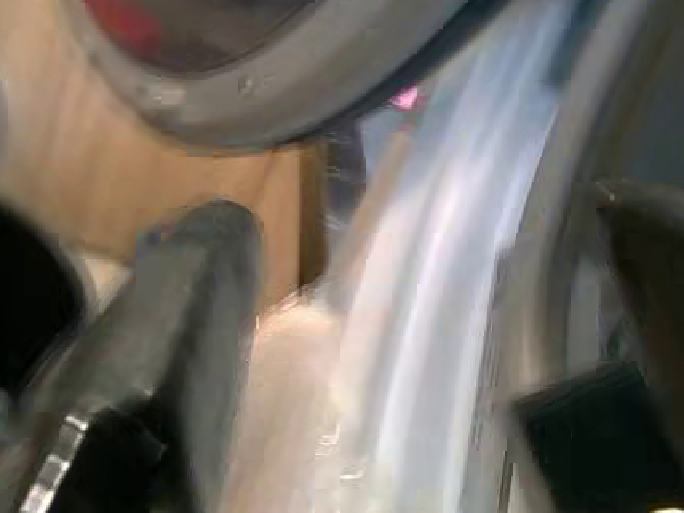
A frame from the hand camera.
Say whether pixel (534, 221) sits closer to the lens than pixel (483, 61) does.

Yes

Checking: how far is pixel (497, 194) from my camera right now? I need it in cm.

Approx. 20 cm

What is the Euclidean distance between pixel (315, 366) and pixel (238, 298)? I need it in cm.

Approx. 17 cm

Calculate the distance from pixel (635, 320) to pixel (178, 282). I need it in cm.

Approx. 6 cm

At what distance from the camera does pixel (238, 298) appear? I need it in cm.

Approx. 8 cm

At what distance from the camera does pixel (315, 366) appear? I need it in cm.

Approx. 25 cm

